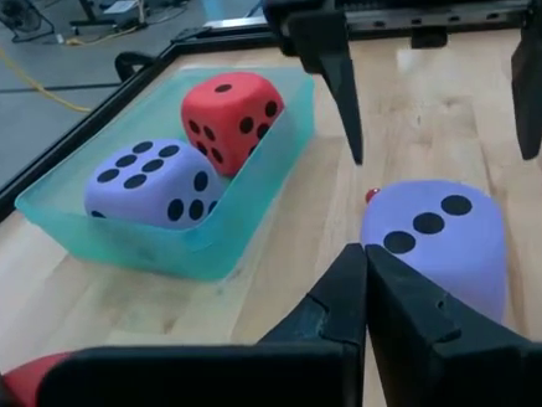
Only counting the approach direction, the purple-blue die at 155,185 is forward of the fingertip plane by 0.181 m.
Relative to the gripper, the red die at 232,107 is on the left.
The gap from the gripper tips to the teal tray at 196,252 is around 0.211 m.
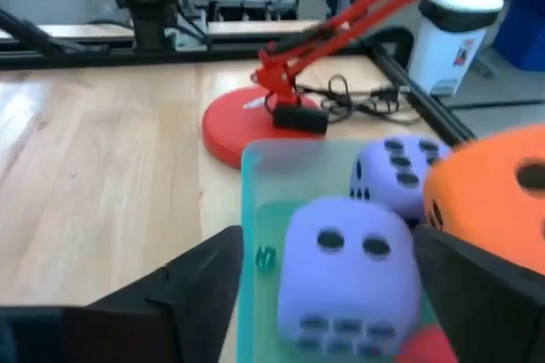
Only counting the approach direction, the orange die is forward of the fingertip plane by 0.038 m.
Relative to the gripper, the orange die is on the right.
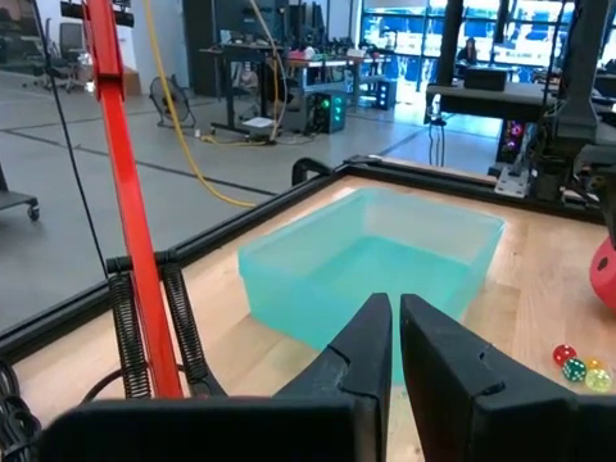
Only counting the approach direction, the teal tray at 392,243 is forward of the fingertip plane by 0.419 m.
